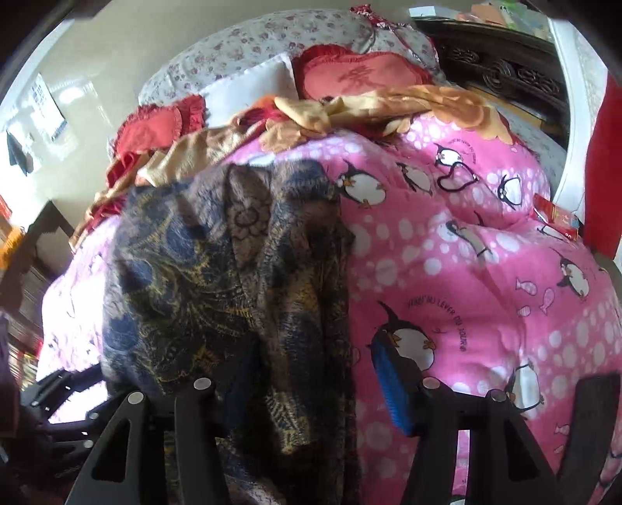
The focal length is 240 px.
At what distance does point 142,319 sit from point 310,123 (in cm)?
27.7

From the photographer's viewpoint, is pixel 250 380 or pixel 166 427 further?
pixel 250 380

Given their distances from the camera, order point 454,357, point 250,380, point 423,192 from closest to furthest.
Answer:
1. point 250,380
2. point 454,357
3. point 423,192

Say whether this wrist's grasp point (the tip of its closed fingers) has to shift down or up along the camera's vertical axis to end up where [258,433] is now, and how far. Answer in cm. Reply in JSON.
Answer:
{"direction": "down", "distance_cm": 4.4}

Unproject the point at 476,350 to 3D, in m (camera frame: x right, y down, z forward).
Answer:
(0.105, 0.048, 0.123)

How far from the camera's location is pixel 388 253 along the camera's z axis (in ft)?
0.580

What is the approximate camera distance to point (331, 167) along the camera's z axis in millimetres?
206

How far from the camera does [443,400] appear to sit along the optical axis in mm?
62

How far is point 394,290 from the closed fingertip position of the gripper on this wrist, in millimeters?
75

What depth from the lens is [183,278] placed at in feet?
0.457

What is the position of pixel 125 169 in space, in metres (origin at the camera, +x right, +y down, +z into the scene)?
(-0.318, -0.180, 0.284)

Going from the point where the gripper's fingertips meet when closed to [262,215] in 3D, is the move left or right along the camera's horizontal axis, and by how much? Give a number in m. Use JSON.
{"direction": "left", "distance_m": 0.032}

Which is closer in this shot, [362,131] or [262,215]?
[262,215]

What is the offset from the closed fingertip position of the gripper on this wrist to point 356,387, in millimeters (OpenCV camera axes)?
(26, 34, 7)

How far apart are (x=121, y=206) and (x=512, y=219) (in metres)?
0.598

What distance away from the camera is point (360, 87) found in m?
0.491

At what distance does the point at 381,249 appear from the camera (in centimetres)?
17.7

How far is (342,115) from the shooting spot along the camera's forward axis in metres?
0.310

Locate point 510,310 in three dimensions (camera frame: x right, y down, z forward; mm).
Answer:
(144, 26, 130)

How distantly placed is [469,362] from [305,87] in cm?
76.5

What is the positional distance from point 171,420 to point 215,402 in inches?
0.75

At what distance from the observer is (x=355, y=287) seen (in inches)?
6.97

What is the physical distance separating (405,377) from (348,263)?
0.112 m

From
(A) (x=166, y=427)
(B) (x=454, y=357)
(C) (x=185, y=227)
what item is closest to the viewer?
(A) (x=166, y=427)

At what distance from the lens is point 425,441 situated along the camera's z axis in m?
0.049

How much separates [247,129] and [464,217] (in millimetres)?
322

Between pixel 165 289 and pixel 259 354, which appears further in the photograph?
pixel 165 289
